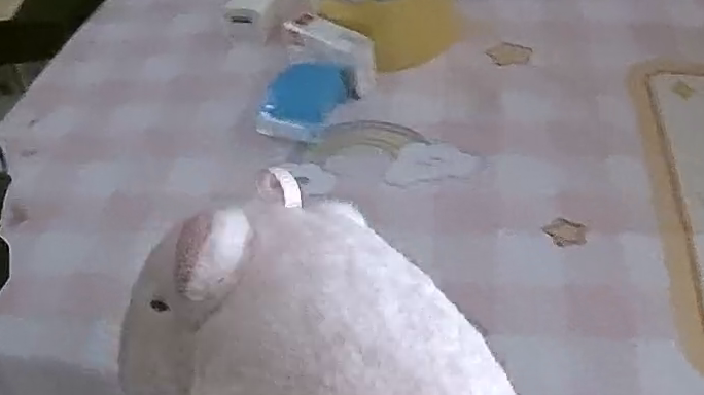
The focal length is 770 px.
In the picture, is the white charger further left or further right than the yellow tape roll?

left

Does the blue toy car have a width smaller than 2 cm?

no

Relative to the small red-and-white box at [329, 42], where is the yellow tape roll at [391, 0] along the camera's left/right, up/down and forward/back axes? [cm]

3.2 cm to the right / 2.2 cm up / 0.3 cm back

